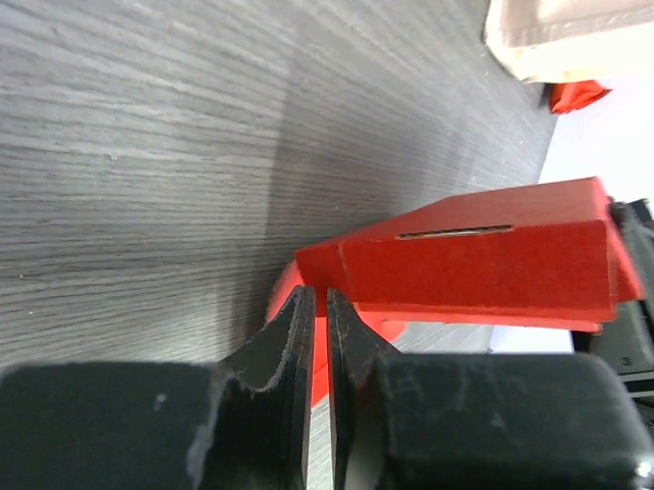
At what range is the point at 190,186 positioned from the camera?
129 millimetres

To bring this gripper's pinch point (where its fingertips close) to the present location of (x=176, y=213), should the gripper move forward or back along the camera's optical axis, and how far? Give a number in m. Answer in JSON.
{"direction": "back", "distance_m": 0.022}

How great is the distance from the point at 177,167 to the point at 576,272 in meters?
0.118

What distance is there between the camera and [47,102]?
0.091 m

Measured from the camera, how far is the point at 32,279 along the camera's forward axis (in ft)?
0.325

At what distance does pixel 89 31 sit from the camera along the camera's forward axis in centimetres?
9.4

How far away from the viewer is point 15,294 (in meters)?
0.097

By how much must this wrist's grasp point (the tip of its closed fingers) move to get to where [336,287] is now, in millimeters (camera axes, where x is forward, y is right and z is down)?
(3, 7, -3)

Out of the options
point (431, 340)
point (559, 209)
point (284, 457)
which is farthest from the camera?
point (431, 340)

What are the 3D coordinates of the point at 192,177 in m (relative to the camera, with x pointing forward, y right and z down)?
(0.128, -0.043, -0.022)

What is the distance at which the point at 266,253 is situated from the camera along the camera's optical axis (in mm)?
167

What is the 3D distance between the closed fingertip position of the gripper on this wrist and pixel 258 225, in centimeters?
3.8

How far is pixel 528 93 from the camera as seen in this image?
1.476 ft

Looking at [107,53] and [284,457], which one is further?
[107,53]

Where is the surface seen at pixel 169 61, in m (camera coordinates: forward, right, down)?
(0.111, -0.044, -0.052)

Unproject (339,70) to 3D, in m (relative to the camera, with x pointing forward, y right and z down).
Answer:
(0.173, 0.005, -0.076)

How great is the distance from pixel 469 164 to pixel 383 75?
176 mm

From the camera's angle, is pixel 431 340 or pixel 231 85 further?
pixel 431 340

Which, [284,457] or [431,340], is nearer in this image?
[284,457]

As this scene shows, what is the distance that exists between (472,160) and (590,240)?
0.266 metres

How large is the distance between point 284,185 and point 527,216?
91 millimetres

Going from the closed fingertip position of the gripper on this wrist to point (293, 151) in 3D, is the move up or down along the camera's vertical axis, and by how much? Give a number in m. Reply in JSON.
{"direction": "up", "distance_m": 0.057}

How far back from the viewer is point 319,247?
0.504 ft

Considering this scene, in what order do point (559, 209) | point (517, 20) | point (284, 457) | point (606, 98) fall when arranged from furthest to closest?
point (606, 98)
point (517, 20)
point (559, 209)
point (284, 457)

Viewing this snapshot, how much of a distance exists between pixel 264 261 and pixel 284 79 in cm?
7.2

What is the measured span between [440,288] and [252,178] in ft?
0.255

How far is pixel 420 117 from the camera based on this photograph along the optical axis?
0.248 meters
